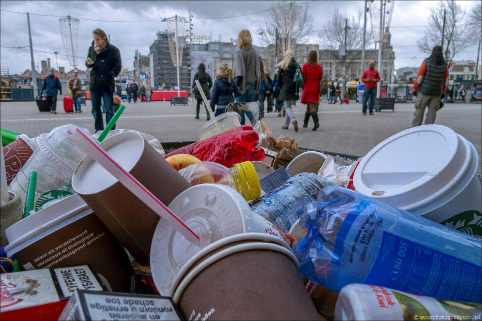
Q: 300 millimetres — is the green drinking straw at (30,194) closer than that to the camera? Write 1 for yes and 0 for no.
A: 0
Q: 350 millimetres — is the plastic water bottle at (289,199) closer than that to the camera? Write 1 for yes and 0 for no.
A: 0
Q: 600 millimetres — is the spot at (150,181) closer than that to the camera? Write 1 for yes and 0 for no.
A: 1
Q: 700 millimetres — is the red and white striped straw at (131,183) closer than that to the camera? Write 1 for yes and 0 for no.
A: 1
